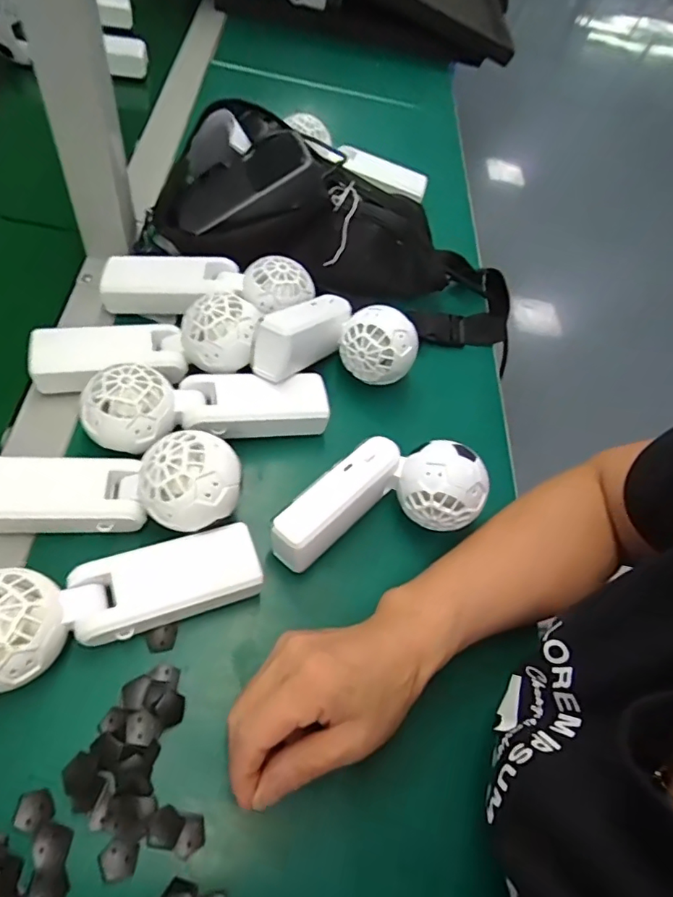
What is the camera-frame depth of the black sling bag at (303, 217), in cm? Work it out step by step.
Edge pixels: (166, 177), (508, 295)
True size across the view ≈ 33.6 cm
Size in the image = √((508 - 166)² + (295 - 177)²) = 362 px
Focal length ≈ 520 px
Distance from the camera = focal length × true size / size in the image = 520 × 33.6 / 362 = 48.3 cm
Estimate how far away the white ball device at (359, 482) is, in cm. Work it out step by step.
Edge pixels: (270, 529), (487, 470)
True size across the view ≈ 15.6 cm
Size in the image = √((487 - 270)² + (529 - 470)²) = 225 px
Distance from the camera = focal length × true size / size in the image = 520 × 15.6 / 225 = 36.1 cm
